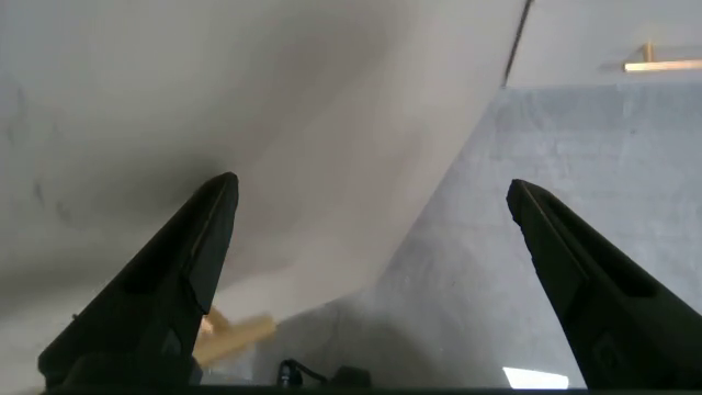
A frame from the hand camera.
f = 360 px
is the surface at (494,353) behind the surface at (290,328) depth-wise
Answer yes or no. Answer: No
